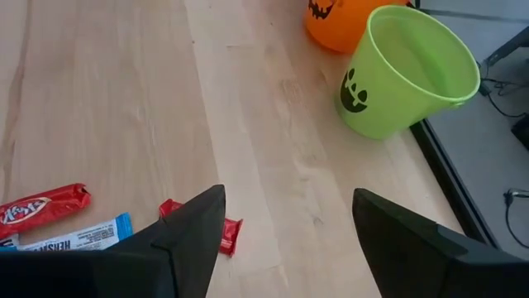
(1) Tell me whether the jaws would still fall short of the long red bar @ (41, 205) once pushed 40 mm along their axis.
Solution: Yes
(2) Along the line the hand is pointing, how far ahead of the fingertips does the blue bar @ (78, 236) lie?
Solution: Roughly 3.6 in.
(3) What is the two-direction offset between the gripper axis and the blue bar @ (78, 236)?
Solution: Go 6.8 in left and 3.7 in down.
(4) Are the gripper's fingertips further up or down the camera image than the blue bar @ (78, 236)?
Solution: The gripper's fingertips are further up in the camera image.
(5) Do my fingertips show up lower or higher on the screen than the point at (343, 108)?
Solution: The fingertips are lower in the photo.
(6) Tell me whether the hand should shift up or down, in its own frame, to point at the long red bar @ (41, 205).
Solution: The gripper should go down.
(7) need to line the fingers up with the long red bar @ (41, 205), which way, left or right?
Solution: Easy: left.
